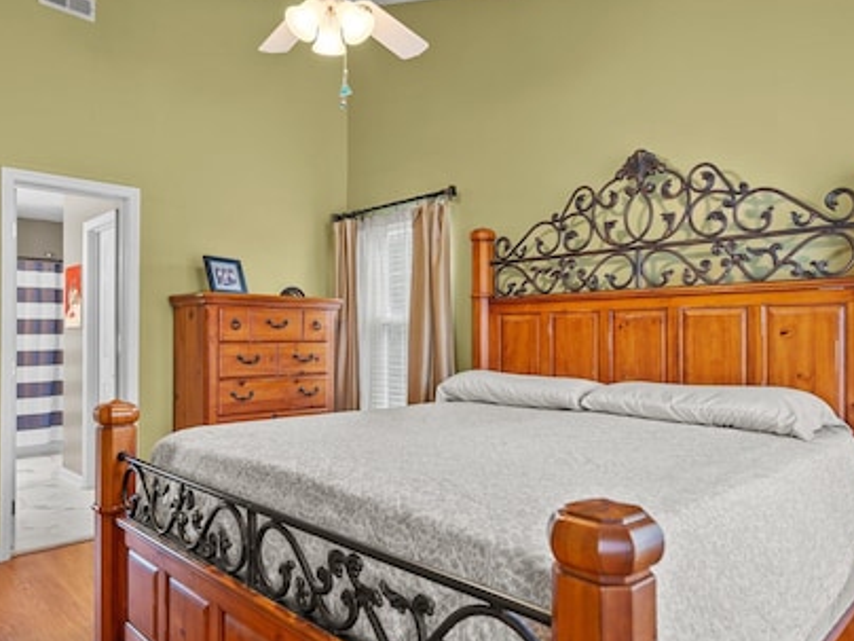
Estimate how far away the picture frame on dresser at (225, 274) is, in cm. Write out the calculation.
Edge pixels: (205, 274), (245, 274)
Physical span ≈ 26.1 cm
Span in pixels = 245 − 205 = 40 px
Focal length ≈ 660 px
Depth = focal length × physical span / span in pixels = 660 × 26.1 / 40 = 430.6 cm
